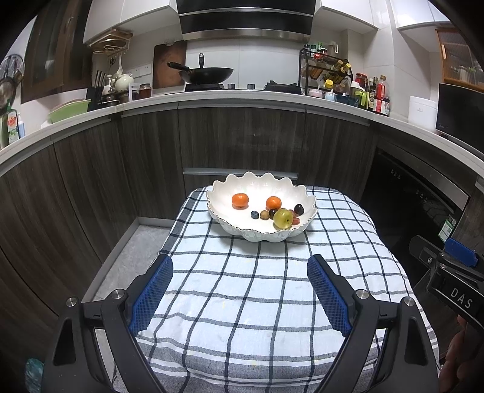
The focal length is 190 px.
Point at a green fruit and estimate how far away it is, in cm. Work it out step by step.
Position in the image: (283, 217)
Edges: (273, 216), (292, 221)
Apparent size = √((292 - 273)² + (221 - 216)²) = 20 px
Physical size ≈ 4.8 cm
Distance from the camera = focal length × physical size / apparent size = 190 × 4.8 / 20 = 45.6 cm
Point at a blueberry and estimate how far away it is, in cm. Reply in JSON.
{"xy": [298, 209], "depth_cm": 47.4}
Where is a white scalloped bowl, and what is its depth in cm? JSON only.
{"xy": [257, 232], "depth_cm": 34.7}
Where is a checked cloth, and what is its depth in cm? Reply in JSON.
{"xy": [239, 319], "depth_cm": 25.6}
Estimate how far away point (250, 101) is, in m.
0.715
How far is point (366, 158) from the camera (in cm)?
79.1
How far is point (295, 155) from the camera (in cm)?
83.6
